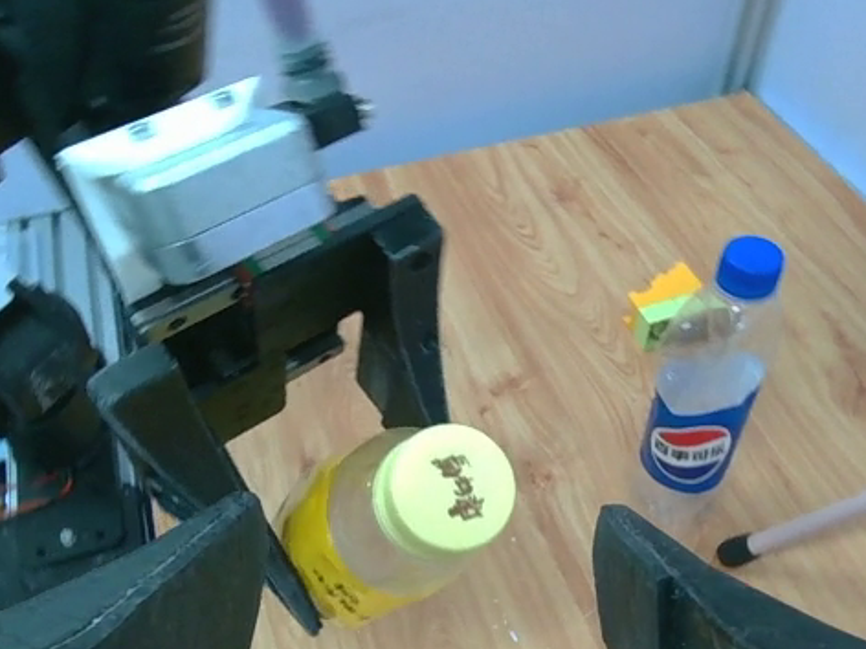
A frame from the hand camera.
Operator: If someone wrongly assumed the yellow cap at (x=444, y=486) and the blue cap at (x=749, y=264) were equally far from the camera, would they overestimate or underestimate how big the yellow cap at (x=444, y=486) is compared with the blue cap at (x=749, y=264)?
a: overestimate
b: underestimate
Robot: a: overestimate
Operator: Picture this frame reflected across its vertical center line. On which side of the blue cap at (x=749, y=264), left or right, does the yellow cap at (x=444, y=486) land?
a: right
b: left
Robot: a: right
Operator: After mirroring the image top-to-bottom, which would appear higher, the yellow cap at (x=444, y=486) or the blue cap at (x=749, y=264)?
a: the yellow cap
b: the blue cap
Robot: a: the yellow cap
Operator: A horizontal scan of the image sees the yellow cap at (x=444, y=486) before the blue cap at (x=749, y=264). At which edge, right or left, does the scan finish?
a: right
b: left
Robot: a: right
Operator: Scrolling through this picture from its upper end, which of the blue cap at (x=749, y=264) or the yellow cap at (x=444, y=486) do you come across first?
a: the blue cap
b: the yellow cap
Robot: a: the blue cap
